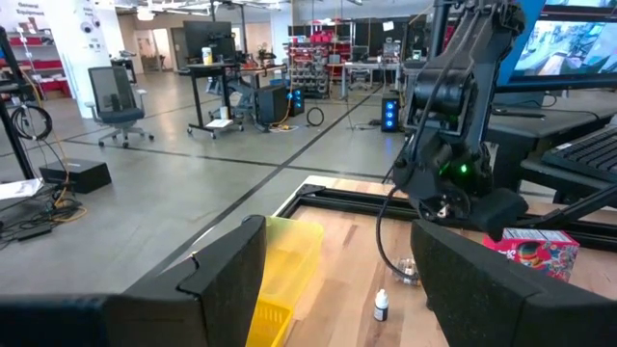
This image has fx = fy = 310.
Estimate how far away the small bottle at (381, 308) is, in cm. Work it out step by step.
Real span ≈ 4.5 cm
Edge pixels: (381, 289), (381, 321)
Span in pixels = 321 − 289 = 32 px
Distance from the camera = focal length × real span / span in pixels = 310 × 4.5 / 32 = 43.6 cm
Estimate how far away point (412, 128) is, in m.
0.414
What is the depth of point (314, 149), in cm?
370.4
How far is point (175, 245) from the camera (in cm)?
207.8
